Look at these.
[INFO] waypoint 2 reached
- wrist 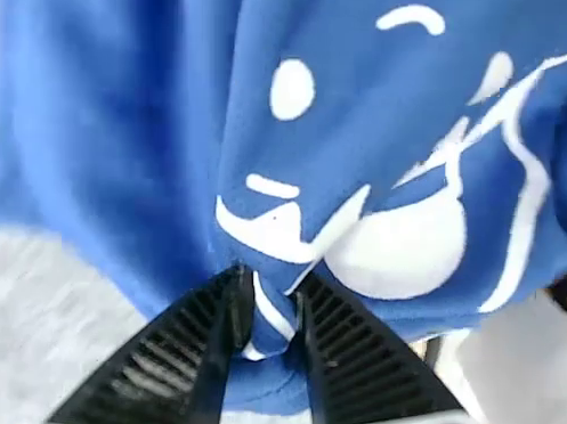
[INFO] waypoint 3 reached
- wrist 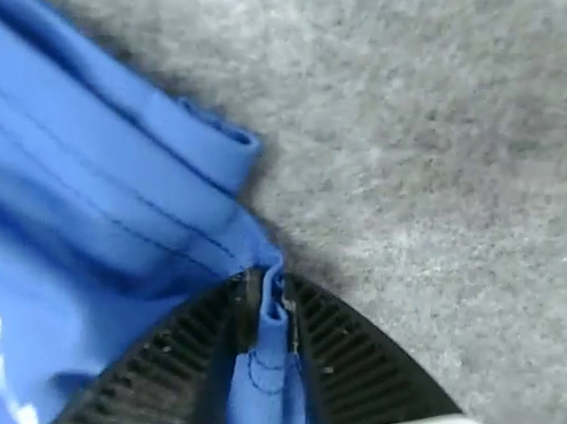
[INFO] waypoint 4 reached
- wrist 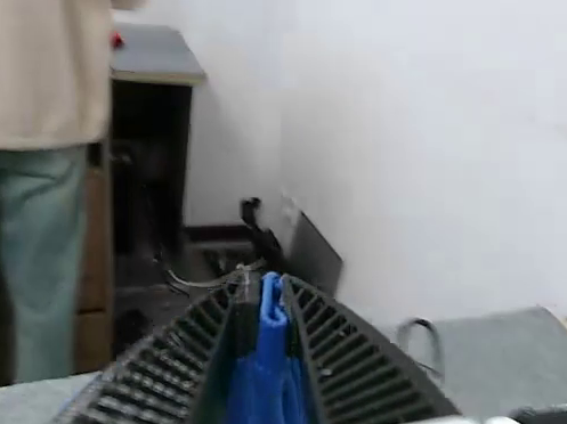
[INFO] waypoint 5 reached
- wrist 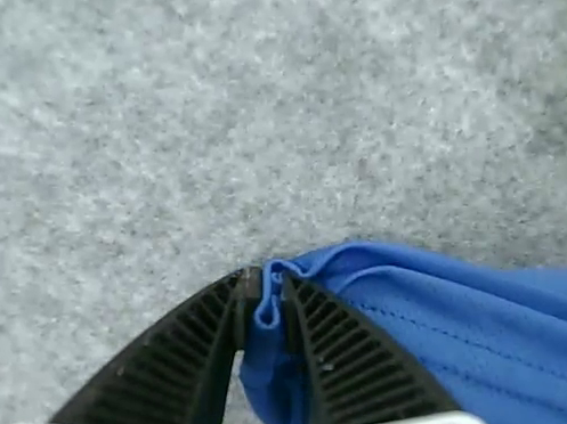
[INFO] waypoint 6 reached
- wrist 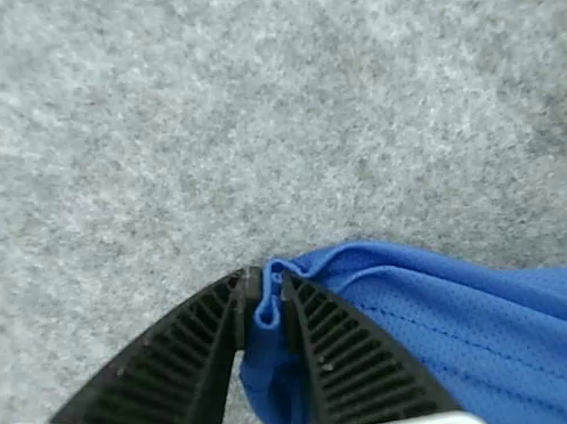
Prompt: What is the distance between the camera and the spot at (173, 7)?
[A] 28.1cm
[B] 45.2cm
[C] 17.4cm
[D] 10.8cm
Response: [D] 10.8cm

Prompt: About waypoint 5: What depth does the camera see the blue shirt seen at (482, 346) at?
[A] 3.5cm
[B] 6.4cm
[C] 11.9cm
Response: [C] 11.9cm

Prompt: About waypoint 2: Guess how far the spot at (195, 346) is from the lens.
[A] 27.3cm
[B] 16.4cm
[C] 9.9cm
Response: [C] 9.9cm

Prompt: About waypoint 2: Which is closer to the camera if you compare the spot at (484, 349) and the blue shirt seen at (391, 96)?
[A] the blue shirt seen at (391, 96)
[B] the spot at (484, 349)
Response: [A] the blue shirt seen at (391, 96)

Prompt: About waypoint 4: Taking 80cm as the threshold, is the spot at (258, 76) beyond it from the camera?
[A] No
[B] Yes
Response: [B] Yes

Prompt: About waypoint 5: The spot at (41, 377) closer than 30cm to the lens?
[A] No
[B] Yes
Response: [B] Yes

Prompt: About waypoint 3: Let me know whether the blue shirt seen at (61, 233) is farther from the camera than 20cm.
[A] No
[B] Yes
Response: [A] No

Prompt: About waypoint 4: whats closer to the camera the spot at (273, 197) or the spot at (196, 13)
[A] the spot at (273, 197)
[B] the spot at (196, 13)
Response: [B] the spot at (196, 13)

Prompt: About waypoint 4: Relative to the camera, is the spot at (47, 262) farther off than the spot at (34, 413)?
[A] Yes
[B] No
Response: [A] Yes

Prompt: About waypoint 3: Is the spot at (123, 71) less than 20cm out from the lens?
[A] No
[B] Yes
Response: [B] Yes

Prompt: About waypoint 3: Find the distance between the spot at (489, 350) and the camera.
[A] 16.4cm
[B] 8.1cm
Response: [A] 16.4cm

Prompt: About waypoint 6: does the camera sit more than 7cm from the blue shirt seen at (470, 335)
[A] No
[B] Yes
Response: [B] Yes

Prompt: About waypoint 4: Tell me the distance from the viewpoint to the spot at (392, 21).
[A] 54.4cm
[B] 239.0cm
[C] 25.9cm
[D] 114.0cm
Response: [D] 114.0cm

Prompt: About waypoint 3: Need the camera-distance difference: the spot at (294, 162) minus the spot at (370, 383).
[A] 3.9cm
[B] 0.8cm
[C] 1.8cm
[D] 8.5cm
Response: [A] 3.9cm

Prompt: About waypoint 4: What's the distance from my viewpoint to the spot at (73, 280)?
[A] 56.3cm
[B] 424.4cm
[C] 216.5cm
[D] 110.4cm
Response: [D] 110.4cm

